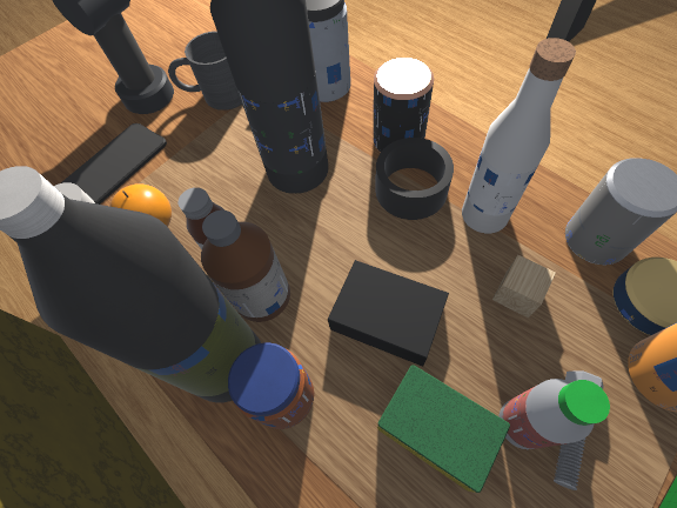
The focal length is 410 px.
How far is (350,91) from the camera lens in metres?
0.658

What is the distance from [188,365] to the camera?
1.038 ft

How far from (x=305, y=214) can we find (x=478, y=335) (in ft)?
0.871

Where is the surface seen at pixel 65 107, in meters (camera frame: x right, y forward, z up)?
(-0.444, 0.685, 0.238)

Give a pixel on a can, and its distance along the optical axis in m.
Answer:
[624, 211], 0.402 m

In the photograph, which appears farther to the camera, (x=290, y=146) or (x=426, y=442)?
(x=290, y=146)

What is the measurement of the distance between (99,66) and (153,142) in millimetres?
238

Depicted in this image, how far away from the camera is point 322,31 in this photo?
0.543m

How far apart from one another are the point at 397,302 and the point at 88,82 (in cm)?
65.3

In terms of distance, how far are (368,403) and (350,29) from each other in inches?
73.98

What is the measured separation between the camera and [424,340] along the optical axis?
0.418 meters

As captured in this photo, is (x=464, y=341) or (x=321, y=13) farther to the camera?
(x=321, y=13)

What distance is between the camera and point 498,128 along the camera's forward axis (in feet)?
1.300

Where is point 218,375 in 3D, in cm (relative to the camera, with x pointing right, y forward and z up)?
(-10.6, 36.4, -10.8)

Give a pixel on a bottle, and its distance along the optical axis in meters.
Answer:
(118, 283), 0.227 meters

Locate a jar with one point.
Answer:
[270,386]

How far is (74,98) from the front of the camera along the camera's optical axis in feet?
2.280

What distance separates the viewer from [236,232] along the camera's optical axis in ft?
1.186

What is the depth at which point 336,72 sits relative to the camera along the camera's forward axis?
602mm

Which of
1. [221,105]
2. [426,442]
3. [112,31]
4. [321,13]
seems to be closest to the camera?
[426,442]

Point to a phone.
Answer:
[116,162]
